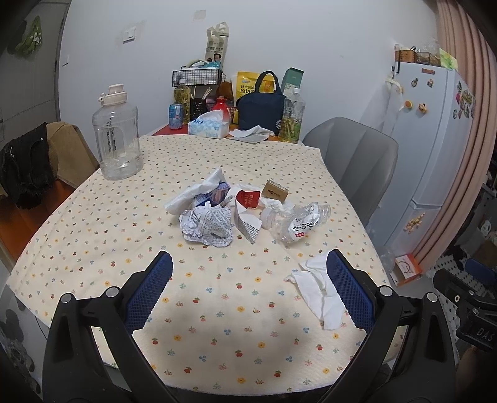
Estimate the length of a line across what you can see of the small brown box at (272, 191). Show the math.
Physical size ≈ 4.7 cm
Endpoints: (263, 187), (286, 198)
Apparent size = sqrt((286 - 263)^2 + (198 - 187)^2) = 25 px
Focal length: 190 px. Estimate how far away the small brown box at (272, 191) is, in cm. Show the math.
Depth = focal length * physical size / apparent size = 190 * 4.7 / 25 = 35.7 cm
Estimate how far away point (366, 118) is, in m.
1.052
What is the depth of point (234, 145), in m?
0.639
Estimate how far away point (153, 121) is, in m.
1.056
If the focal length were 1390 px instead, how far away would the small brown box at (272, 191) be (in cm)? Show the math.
Depth = focal length * physical size / apparent size = 1390 * 4.7 / 25 = 261.3 cm
